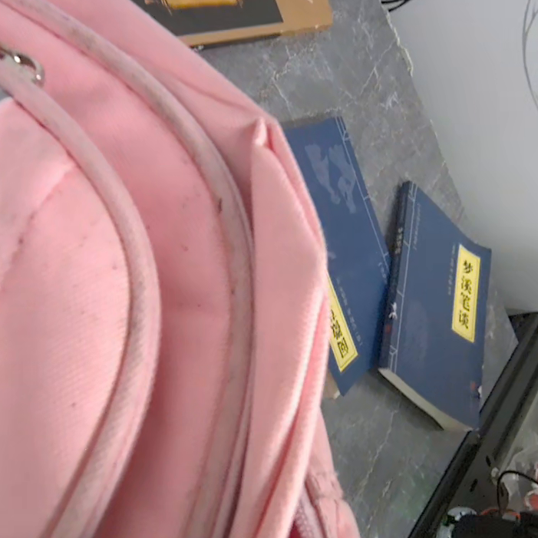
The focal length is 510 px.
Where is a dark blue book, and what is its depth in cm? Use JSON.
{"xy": [430, 361], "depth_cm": 44.4}
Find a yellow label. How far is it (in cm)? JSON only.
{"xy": [466, 278], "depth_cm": 50.9}
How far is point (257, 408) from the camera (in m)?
0.103
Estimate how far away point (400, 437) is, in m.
0.442
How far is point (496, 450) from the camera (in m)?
0.520
